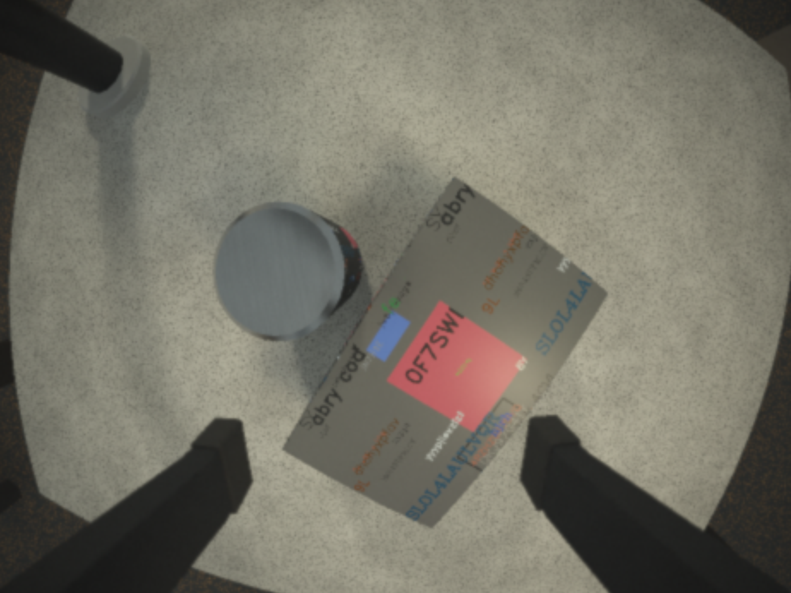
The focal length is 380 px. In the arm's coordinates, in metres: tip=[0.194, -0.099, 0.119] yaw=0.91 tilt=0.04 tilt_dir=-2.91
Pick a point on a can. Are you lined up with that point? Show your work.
Can: pixel (285, 269)
Spot straight below the gripper: (391, 357)
Error right in the image ≈ -0.053 m
Error up in the image ≈ 0.051 m
Image right, in the arm's axes = (cos(yaw), sin(yaw)) = (cos(0.91), sin(0.91)) = (0.614, 0.790)
Image up, in the arm's axes = (-sin(yaw), cos(yaw)) = (-0.790, 0.614)
Move = error right · image right + error up · image up = -0.053 · (0.614, 0.790) + 0.051 · (-0.790, 0.614) = (-0.073, -0.011) m
Target = tip + move = (0.194, -0.099) + (-0.073, -0.011) = (0.121, -0.110) m
Distance to move = √((-0.073)² + (-0.011)²) = 0.074 m
Lined up (within 0.02 m)? 0.074 ≥ 0.02, so no
